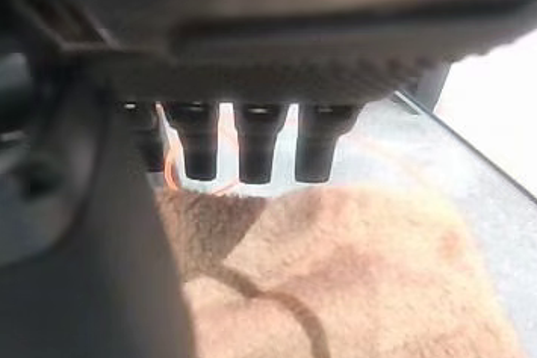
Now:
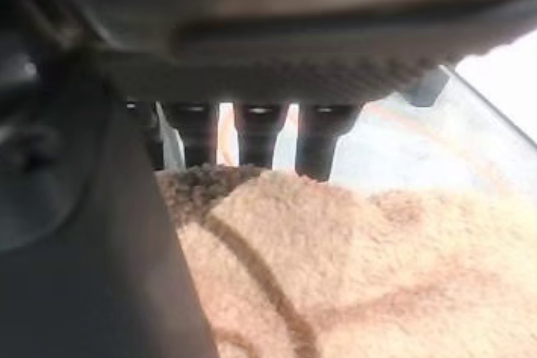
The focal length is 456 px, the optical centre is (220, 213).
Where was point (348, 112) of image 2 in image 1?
on the gripper
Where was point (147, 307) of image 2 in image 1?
on the gripper
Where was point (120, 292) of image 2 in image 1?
on the gripper
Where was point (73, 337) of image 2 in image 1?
on the gripper
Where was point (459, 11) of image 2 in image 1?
on the gripper
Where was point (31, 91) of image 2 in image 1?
on the gripper
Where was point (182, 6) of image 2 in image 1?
on the gripper
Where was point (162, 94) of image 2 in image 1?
on the gripper
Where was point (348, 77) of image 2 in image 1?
on the gripper
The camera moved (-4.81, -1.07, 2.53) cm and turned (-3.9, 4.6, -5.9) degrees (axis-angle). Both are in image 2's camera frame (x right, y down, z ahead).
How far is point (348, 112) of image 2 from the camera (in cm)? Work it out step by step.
Same point in image 1: it moves with the camera, so can't triangulate
Depth by eye ≈ 11.6 cm
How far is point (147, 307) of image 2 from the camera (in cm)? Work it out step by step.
Same point in image 1: it moves with the camera, so can't triangulate
Depth by eye ≈ 6.0 cm
